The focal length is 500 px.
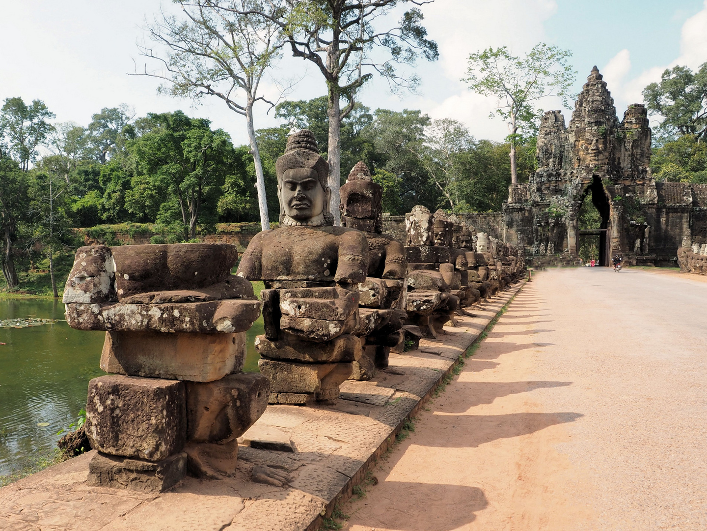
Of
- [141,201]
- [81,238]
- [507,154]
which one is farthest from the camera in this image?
[507,154]

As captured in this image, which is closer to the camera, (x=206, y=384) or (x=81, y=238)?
(x=206, y=384)

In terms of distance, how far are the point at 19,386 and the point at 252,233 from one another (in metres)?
24.4

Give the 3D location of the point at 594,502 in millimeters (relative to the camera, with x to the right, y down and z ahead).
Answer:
(1279, 1255, 2643)

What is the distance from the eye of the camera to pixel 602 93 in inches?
1312

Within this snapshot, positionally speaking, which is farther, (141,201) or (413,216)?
(141,201)

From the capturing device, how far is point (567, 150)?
35.2 metres

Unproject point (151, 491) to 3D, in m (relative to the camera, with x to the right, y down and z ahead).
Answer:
(-0.89, 0.99, 2.18)

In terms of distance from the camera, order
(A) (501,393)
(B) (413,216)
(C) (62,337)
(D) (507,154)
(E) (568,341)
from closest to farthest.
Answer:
1. (A) (501,393)
2. (E) (568,341)
3. (B) (413,216)
4. (C) (62,337)
5. (D) (507,154)

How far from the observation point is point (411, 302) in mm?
6297

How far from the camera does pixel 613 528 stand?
2.37 m

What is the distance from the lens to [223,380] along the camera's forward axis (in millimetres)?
2416

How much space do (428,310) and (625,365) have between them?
235cm

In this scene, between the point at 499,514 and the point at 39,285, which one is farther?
the point at 39,285

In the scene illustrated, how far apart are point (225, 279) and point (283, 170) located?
1646mm

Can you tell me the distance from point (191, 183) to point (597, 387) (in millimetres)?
25198

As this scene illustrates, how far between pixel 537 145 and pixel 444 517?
38342 millimetres

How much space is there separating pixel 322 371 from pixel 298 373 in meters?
0.18

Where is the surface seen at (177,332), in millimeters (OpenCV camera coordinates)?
(-792, 302, 2240)

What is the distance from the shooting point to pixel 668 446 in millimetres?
3369

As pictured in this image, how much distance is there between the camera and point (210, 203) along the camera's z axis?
31297 mm

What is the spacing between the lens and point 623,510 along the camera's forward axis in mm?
2539

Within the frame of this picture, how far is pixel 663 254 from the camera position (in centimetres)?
3344
